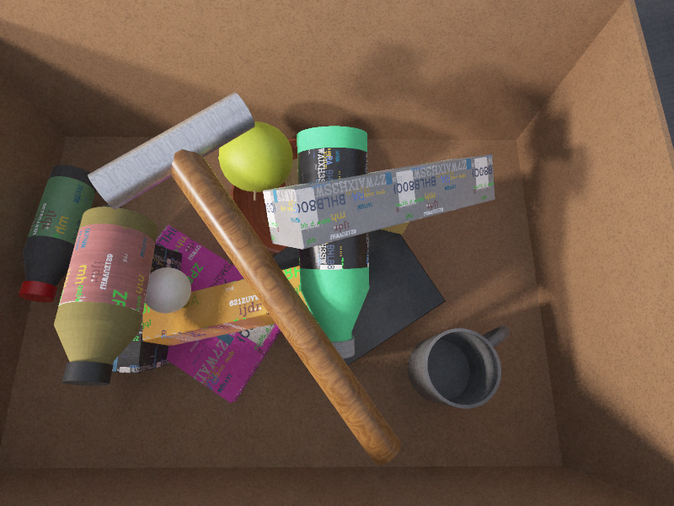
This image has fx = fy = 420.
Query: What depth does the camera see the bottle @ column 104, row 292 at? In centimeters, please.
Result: 30.2 centimeters
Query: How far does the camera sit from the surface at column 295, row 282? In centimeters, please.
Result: 35.7 centimeters
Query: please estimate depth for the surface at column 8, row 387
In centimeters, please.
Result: 44.8 centimeters
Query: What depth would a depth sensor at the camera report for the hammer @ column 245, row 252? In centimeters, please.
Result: 28.2 centimeters
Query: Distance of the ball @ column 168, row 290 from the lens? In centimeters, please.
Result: 34.9 centimeters
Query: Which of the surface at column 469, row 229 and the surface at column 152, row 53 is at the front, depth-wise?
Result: the surface at column 152, row 53
